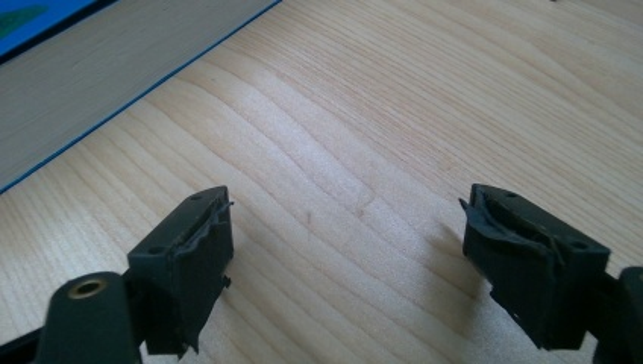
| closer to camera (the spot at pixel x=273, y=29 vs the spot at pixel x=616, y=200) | The spot at pixel x=616, y=200 |
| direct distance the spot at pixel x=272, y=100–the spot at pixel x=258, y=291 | 8 cm |
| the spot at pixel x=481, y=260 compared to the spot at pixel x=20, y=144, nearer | The spot at pixel x=481, y=260 |
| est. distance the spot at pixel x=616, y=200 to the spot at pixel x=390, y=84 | 9 cm |
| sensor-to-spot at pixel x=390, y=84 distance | 14 cm |
